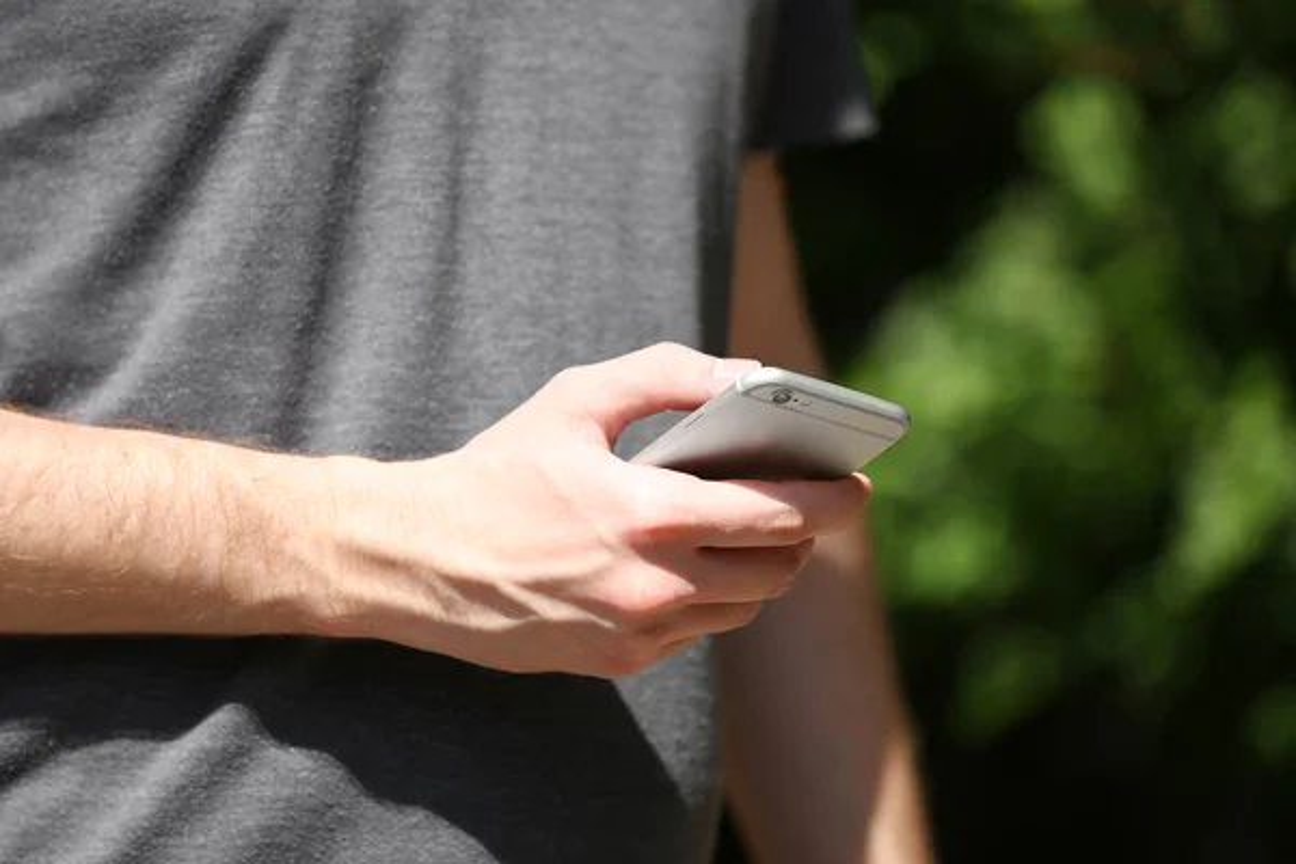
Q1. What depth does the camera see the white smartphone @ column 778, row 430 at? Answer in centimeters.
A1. 91

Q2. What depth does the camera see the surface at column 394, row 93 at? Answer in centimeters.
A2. 105

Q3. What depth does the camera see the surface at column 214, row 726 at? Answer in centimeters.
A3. 99

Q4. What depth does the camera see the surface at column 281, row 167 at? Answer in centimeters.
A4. 103

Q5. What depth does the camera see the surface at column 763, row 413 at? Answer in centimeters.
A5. 89

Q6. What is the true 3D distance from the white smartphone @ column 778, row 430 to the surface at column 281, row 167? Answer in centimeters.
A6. 25

